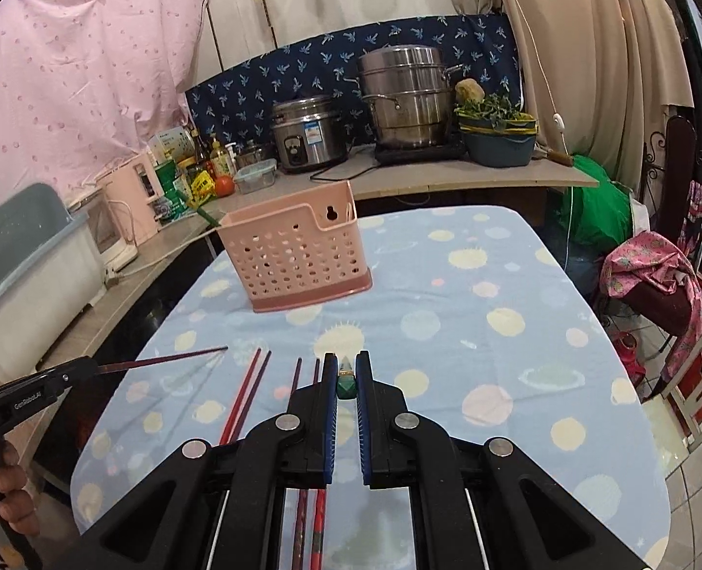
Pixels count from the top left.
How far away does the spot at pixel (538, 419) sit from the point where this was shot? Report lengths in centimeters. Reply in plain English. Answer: From the viewpoint of this photo, the spot at pixel (538, 419) is 21.2cm away.
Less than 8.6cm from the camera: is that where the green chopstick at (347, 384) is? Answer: no
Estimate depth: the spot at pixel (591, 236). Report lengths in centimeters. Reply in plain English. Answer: The spot at pixel (591, 236) has a depth from the camera of 71.6cm.
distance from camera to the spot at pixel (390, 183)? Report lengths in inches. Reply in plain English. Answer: The spot at pixel (390, 183) is at a depth of 28.3in.
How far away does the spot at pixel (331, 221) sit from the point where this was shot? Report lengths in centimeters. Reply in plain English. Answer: Measured from the camera, the spot at pixel (331, 221) is 43.0cm away.
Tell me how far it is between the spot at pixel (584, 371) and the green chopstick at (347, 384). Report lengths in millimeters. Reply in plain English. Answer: The spot at pixel (584, 371) and the green chopstick at (347, 384) are 272mm apart.
